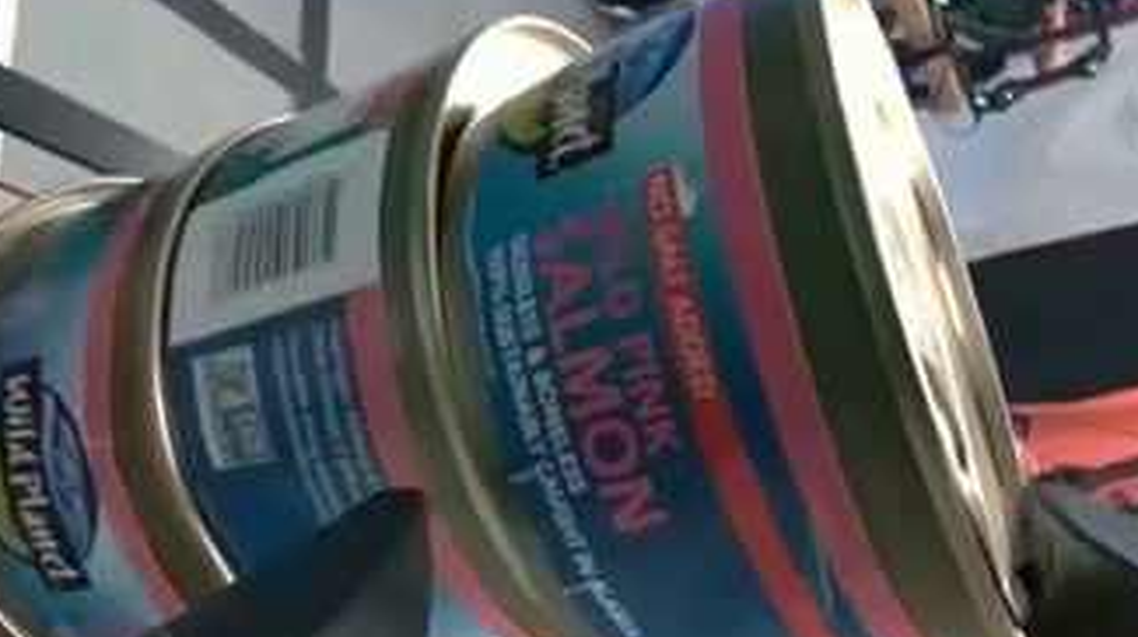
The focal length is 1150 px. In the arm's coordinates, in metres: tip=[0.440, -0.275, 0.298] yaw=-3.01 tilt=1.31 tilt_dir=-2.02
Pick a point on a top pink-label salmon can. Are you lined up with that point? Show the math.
Top pink-label salmon can: pixel (684, 362)
Spot straight below the gripper: (749, 546)
Gap right in the image ~ -0.013 m
Gap up in the image ~ 0.013 m
Image right, in the arm's axes = (cos(yaw), sin(yaw)) = (cos(-3.01), sin(-3.01)) = (-0.991, -0.131)
Image up, in the arm's axes = (-sin(yaw), cos(yaw)) = (0.131, -0.991)
Move = gap right * image right + gap up * image up = -0.013 * (-0.991, -0.131) + 0.013 * (0.131, -0.991) = (0.015, -0.011) m
Goal = tip + move = (0.440, -0.275) + (0.015, -0.011) = (0.455, -0.286) m
Length of the move = sqrt(0.015**2 + (-0.011)**2) = 0.019 m
Lined up (within 0.02 m)? 0.019 < 0.02, so yes
